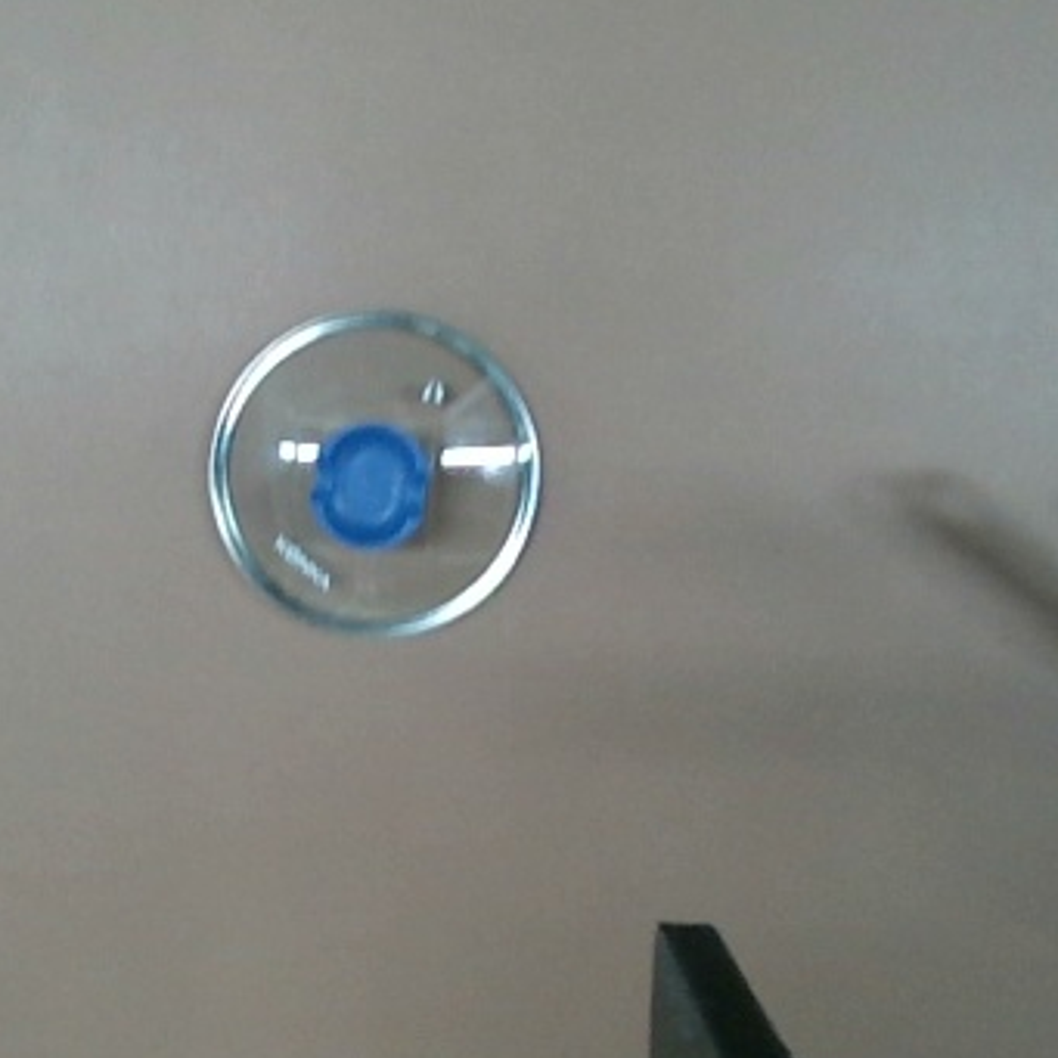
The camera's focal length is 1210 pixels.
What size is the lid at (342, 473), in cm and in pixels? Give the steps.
Physical size ~ 17.2 cm
Endpoints: (212, 473), (538, 473)
Apparent size = 538 - 212 = 326 px
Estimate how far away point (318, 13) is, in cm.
60.9
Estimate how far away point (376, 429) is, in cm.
58.1
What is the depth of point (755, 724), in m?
0.651
